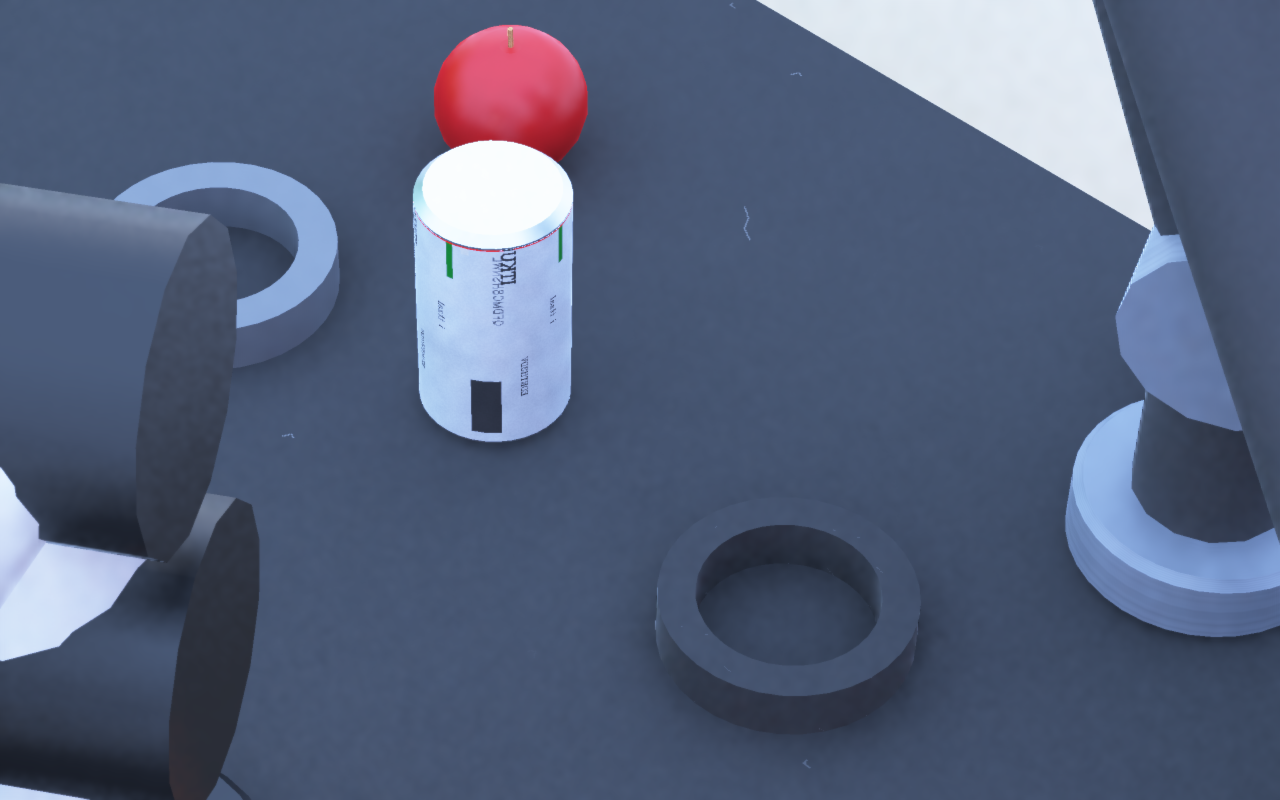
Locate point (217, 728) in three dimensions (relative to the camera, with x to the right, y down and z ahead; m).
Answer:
(-0.145, 0.113, 1.166)

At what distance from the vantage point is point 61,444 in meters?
1.01

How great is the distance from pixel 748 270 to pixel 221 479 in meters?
0.27

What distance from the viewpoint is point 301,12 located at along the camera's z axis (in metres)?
1.67

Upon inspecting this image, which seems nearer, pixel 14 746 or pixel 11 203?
pixel 11 203

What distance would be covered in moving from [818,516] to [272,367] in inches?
10.20

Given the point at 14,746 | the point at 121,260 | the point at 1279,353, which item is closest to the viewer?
the point at 121,260

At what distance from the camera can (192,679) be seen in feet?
3.67

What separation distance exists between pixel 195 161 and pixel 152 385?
0.59m

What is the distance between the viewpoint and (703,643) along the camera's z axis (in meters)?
1.36

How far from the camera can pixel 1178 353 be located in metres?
1.31

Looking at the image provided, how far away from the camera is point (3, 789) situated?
1.16 meters

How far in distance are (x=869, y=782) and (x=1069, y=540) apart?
0.502 ft

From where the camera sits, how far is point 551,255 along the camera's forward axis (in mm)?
1400

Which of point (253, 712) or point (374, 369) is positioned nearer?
point (253, 712)

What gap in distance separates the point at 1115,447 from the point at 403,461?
11.91 inches

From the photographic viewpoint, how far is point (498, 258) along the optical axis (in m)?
1.39

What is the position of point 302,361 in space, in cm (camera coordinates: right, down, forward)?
(-14.9, -1.7, 150.1)

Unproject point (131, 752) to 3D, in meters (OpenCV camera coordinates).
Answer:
(-0.165, 0.114, 1.106)

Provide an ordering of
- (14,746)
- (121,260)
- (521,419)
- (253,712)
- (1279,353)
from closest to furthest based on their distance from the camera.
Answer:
1. (121,260)
2. (14,746)
3. (1279,353)
4. (253,712)
5. (521,419)

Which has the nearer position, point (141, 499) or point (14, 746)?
point (141, 499)

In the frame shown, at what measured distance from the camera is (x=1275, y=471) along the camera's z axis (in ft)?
4.01

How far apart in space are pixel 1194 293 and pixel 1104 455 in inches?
6.11
